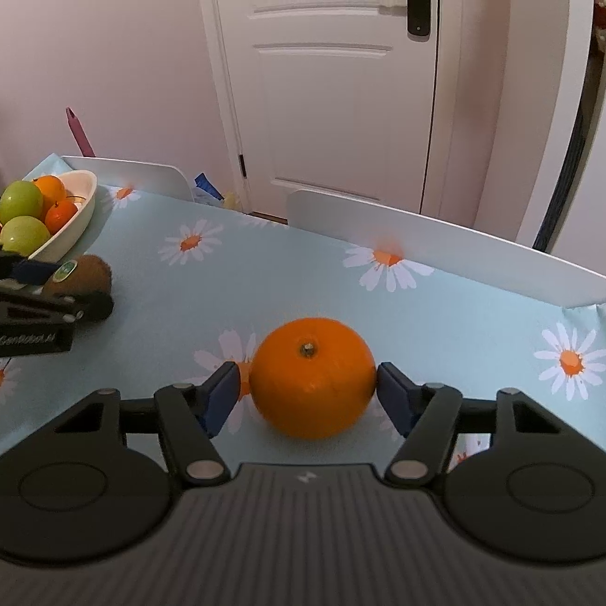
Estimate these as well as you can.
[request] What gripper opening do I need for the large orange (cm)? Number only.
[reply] 4.8
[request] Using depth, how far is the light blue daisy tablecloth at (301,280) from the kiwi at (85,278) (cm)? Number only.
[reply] 15.0
